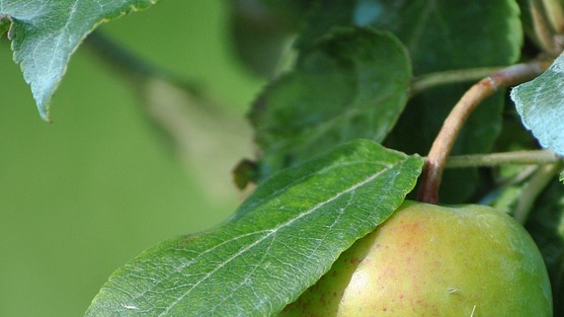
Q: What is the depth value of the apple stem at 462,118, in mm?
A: 276 millimetres.
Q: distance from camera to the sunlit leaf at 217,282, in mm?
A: 250 millimetres.
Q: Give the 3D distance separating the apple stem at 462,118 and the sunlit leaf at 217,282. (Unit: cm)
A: 5.3 centimetres.
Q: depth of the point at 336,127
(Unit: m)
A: 0.309 metres.
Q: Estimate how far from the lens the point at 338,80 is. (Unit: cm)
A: 31.2 centimetres.
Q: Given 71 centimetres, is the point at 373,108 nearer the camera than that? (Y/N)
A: Y.
